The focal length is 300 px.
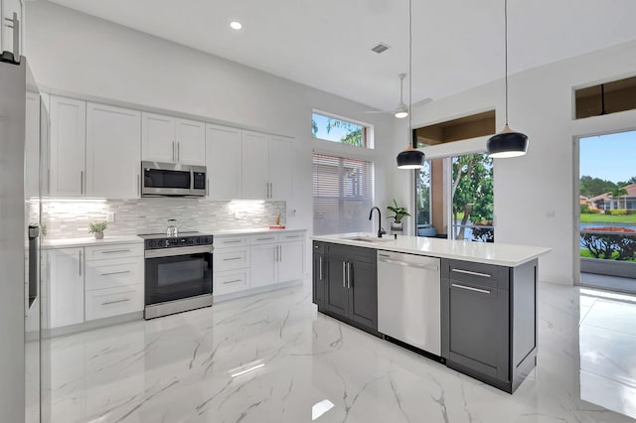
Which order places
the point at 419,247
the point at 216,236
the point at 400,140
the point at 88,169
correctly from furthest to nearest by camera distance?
1. the point at 400,140
2. the point at 216,236
3. the point at 88,169
4. the point at 419,247

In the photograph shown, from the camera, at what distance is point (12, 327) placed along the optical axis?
1116 millimetres

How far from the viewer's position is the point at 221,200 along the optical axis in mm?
4496

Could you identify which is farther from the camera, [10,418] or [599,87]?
[599,87]

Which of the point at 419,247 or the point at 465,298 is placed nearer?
the point at 465,298

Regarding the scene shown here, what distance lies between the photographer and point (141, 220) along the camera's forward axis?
4.02m

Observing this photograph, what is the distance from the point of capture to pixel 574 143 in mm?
4875

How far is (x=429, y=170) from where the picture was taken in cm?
705

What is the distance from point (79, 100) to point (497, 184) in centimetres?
659

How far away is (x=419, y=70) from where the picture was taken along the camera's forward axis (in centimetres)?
514

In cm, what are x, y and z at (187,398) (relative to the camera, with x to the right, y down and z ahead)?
(-90, 129, 208)

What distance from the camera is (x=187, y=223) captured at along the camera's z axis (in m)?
4.41

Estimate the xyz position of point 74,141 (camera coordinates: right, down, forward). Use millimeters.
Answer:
(-2693, -773, 3336)

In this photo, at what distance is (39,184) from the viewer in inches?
59.4

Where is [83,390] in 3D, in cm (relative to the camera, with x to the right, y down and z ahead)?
(-169, 129, 218)

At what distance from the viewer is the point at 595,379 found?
2285 millimetres

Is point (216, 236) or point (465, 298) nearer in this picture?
point (465, 298)

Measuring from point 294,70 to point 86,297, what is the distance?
4301mm

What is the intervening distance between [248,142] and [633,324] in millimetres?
5344

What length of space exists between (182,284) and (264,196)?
6.01 ft

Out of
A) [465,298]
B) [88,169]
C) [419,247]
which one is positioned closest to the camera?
[465,298]

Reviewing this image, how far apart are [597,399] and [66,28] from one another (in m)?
6.04

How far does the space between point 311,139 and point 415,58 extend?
2.21 metres
